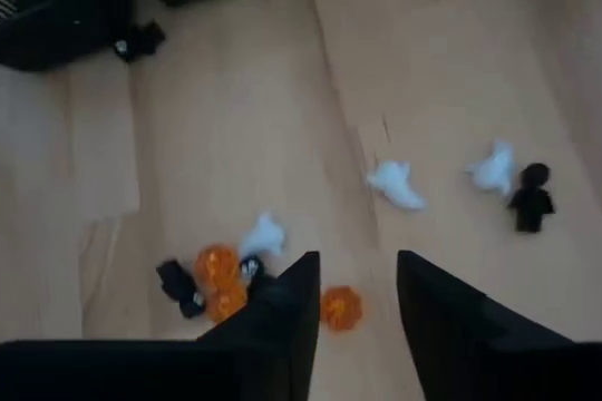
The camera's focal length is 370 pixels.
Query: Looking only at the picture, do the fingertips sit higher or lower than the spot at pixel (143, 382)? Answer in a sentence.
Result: In the picture, the fingertips appear higher than the spot at pixel (143, 382).
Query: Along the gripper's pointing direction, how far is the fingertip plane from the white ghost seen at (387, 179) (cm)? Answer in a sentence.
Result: Only counting the approach direction, the white ghost seen at (387, 179) is forward of the fingertip plane by 9.0 centimetres.
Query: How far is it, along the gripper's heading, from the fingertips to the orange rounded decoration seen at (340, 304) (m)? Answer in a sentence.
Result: Looking down the gripper's axis, the fingertips are behind the orange rounded decoration seen at (340, 304) by 0.062 metres.
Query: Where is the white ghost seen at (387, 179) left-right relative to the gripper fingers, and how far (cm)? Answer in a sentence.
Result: Laterally, the white ghost seen at (387, 179) lies away from the gripper tips by 2.3 centimetres to the right.
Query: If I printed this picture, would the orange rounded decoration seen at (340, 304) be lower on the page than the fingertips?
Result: Yes.
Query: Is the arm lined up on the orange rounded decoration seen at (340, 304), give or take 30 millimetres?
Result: no
